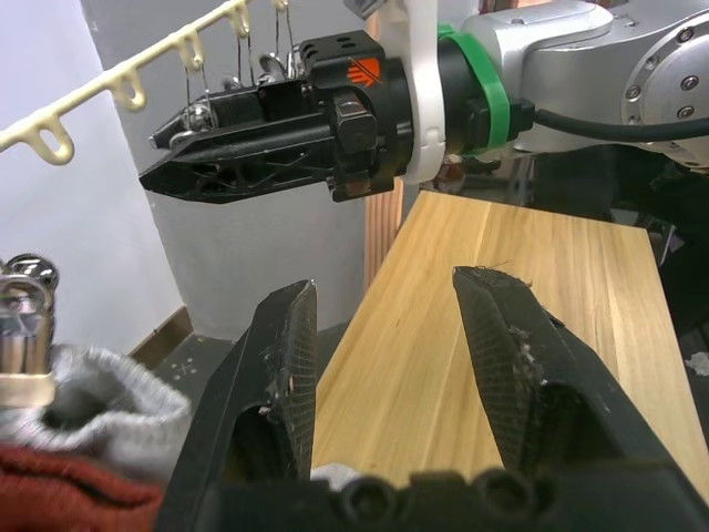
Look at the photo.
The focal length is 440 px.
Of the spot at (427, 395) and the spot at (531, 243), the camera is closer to the spot at (427, 395).
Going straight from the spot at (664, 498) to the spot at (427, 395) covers 31 centimeters.
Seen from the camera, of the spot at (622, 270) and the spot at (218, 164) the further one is the spot at (622, 270).
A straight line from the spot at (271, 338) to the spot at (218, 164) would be 9 centimeters long.
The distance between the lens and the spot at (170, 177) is 15 centimeters.
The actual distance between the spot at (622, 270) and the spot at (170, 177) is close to 47 centimeters.
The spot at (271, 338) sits 8 centimeters from the camera.
